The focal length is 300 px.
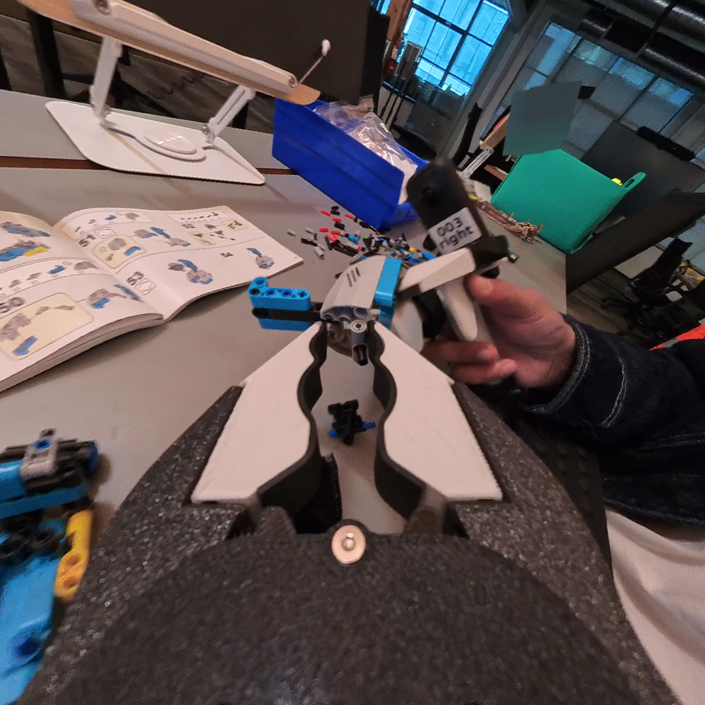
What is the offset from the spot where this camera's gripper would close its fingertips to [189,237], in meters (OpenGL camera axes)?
(-0.162, 0.101, -0.142)

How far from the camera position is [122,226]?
255 mm

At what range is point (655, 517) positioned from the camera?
0.249m

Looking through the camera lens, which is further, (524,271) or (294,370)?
(524,271)

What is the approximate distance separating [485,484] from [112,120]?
577 millimetres

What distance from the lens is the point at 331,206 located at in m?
0.515

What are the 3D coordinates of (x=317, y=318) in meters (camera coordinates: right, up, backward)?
(-0.018, 0.018, -0.153)

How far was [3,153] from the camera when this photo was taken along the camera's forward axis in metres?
0.276

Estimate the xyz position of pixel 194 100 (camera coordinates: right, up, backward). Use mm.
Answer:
(-1411, 2249, -2639)

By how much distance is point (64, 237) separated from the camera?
0.232 m

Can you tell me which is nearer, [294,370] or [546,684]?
[546,684]

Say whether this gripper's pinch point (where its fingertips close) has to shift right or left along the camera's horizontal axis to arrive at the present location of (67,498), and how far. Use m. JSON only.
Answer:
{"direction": "left", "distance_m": 0.117}

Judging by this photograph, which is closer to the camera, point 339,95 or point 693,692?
point 693,692

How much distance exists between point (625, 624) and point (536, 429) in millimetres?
286

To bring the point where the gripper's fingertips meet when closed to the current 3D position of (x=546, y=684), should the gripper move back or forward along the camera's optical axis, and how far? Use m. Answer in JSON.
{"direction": "back", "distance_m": 0.115}

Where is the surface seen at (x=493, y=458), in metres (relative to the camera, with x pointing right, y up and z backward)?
(0.034, -0.025, -0.071)

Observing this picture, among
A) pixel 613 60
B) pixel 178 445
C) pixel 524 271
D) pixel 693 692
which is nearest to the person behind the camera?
pixel 178 445

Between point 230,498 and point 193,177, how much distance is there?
1.501 ft

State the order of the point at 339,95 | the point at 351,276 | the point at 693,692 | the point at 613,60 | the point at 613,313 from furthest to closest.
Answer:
1. the point at 613,60
2. the point at 613,313
3. the point at 339,95
4. the point at 693,692
5. the point at 351,276

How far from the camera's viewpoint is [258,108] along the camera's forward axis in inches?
123.37

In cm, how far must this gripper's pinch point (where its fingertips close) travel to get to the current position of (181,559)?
11.6

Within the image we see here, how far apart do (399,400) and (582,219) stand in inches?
56.82

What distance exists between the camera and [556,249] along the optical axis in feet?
3.887

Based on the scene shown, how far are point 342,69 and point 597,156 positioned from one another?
252.72 inches

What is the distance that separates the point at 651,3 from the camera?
3.657 meters

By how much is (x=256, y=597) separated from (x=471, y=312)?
0.189 metres

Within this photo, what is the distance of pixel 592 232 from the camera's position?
45.61 inches
